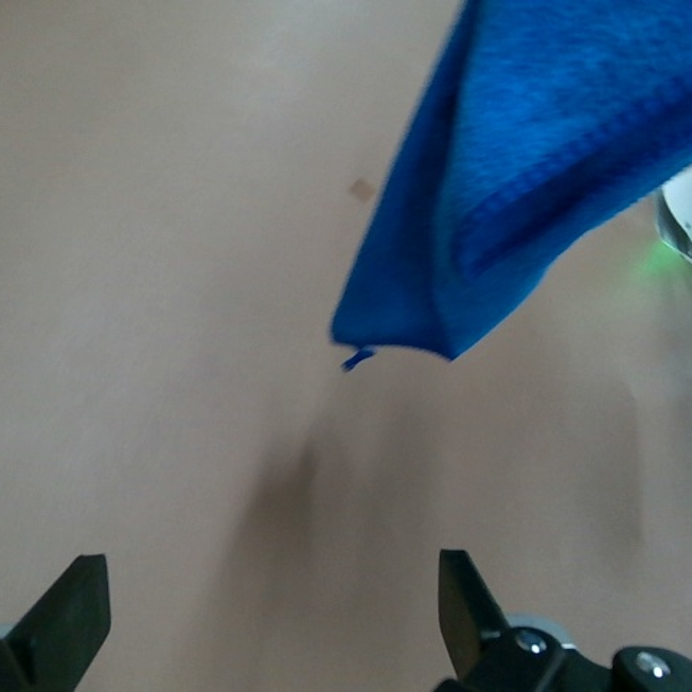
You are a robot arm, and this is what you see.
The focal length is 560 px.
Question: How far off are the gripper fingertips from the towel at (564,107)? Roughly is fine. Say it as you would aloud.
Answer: one hundred sixty-two millimetres

